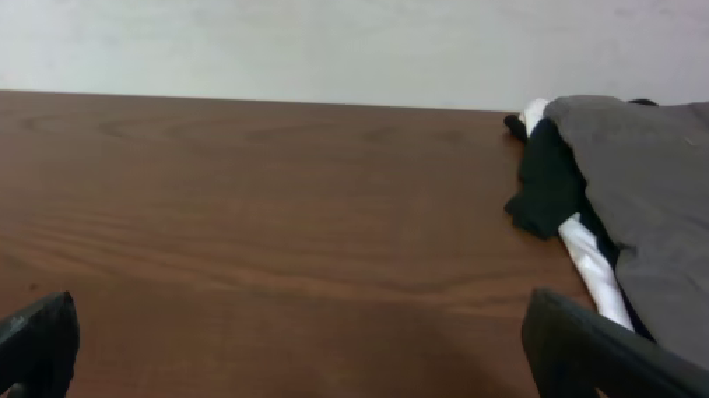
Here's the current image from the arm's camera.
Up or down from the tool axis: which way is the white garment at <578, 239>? Go down.
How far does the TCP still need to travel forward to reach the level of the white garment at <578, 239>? Still 223 mm.
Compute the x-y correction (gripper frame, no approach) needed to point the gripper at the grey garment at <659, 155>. Move 306 mm right and 83 mm down.
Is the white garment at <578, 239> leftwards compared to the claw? no
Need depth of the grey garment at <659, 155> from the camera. Estimated at 381 mm.
